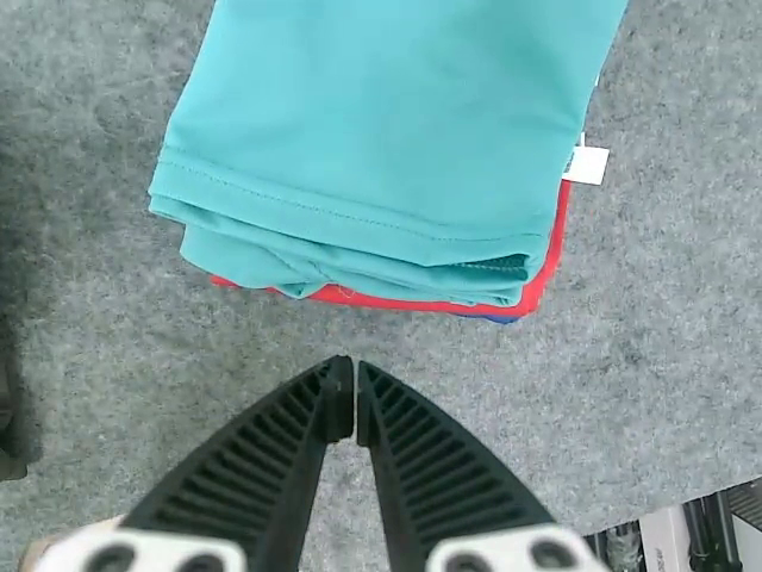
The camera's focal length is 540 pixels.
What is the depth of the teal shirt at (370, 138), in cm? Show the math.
True span ≈ 15.5 cm
Edges: (172, 115), (604, 166)
Span in pixels = √((604 − 172)² + (166 − 115)²) = 435 px
Depth = focal length × true span ÷ span in pixels = 540 × 15.5 ÷ 435 = 19.2 cm
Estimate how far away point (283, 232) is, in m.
0.194
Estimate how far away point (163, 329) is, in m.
0.259
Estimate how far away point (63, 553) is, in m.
0.070
